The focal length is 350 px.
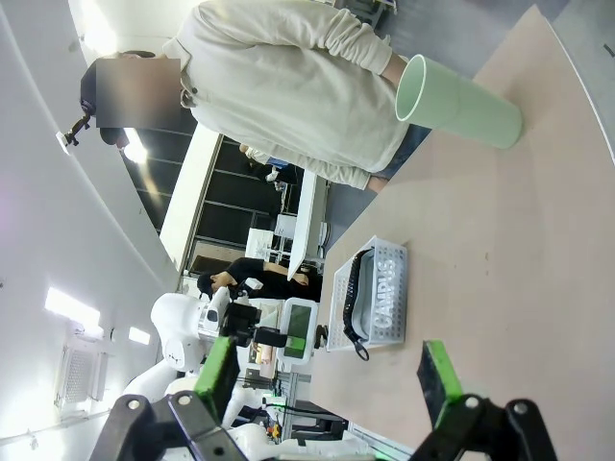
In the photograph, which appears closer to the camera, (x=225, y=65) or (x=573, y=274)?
(x=573, y=274)

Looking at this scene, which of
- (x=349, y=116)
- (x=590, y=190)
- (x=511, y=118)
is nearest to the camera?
(x=590, y=190)

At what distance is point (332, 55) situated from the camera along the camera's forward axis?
2.304 feet

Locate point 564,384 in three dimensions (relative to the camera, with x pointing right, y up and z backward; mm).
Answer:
(234, -128, -231)

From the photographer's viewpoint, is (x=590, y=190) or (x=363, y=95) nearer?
(x=590, y=190)

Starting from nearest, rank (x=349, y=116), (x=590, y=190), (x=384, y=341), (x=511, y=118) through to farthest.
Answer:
(x=590, y=190), (x=511, y=118), (x=384, y=341), (x=349, y=116)

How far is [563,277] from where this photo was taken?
26.3 cm

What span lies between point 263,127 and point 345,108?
0.21 m

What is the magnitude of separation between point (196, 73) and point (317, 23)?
0.29m

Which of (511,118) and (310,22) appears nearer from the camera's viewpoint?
(511,118)

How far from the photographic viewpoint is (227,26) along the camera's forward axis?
629 millimetres

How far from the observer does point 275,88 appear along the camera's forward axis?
732mm

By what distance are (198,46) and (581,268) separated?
78.7 centimetres

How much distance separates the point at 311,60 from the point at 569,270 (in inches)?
26.04

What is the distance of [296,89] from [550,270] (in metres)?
0.64

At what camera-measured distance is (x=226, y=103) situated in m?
0.77

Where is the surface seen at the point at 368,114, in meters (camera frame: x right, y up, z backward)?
(0.155, 0.297, -0.775)

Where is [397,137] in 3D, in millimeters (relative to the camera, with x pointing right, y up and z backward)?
(234, 256, -818)

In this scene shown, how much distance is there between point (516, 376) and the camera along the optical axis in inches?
11.75

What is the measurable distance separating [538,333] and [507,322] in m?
0.05

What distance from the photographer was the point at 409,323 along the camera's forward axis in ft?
1.87

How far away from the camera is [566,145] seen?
0.27m

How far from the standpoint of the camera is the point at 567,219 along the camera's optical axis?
26.7 cm
